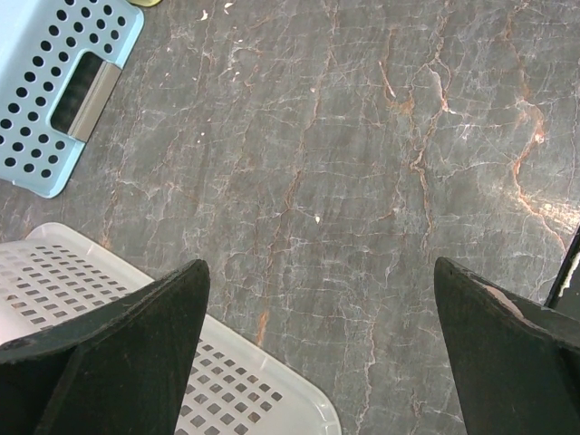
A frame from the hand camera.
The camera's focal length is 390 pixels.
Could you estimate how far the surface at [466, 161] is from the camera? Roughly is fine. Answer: approx. 10 inches
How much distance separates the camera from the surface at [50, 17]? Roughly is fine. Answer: approx. 13 inches
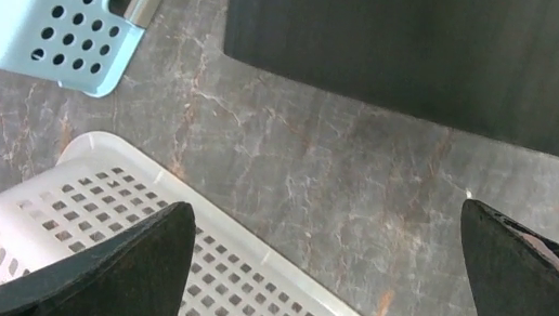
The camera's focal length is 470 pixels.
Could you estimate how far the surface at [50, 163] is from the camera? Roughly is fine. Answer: approx. 15 inches
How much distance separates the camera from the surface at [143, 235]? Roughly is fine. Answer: approx. 5 inches
